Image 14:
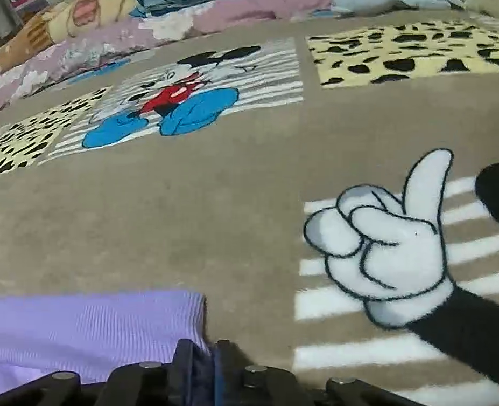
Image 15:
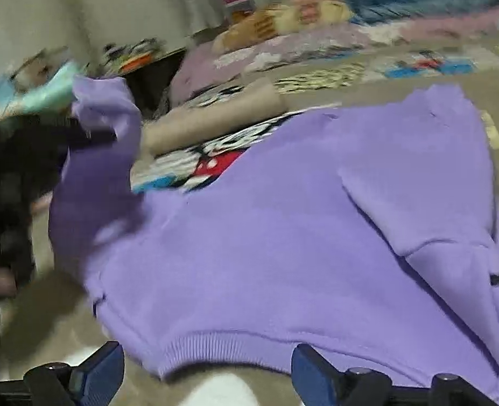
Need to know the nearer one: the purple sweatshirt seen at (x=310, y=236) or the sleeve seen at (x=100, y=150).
the purple sweatshirt

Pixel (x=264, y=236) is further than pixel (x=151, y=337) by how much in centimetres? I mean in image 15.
6.9 centimetres

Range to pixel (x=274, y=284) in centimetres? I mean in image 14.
17.0 centimetres

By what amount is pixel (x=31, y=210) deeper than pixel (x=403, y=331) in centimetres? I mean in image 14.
17.4 centimetres

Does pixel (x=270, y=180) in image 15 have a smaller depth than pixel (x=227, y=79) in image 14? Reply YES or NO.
YES

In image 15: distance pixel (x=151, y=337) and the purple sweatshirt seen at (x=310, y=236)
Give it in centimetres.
12.7 centimetres

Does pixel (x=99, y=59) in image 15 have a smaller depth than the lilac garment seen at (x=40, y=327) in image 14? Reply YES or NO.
NO

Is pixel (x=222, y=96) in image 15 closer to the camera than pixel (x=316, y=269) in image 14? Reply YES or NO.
NO

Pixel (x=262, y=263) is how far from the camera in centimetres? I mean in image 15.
26.8 centimetres

